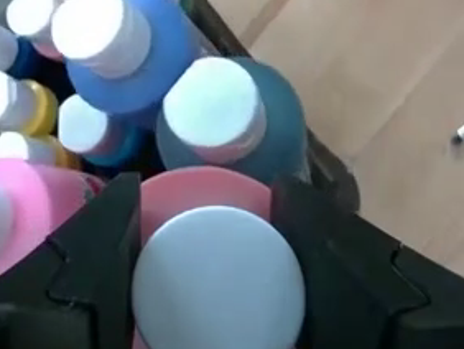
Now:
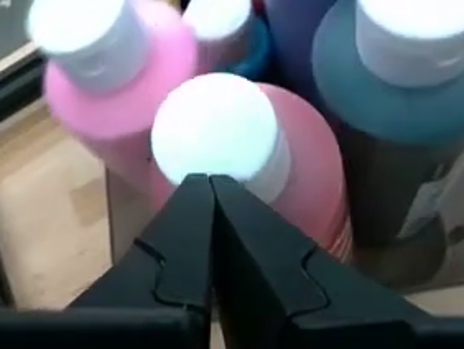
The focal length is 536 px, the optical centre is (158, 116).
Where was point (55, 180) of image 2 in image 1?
hidden
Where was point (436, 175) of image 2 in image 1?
hidden
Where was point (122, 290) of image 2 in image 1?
on the gripper
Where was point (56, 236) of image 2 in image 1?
hidden
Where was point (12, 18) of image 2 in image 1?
out of view
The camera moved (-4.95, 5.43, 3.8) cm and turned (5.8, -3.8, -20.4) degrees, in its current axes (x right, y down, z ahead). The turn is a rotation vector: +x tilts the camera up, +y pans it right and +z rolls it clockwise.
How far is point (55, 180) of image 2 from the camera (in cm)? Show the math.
Match in image 1: hidden, so can't triangulate
Depth ≈ 29.9 cm
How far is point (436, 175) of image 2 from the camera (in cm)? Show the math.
Match in image 1: hidden, so can't triangulate
Depth ≈ 14.2 cm
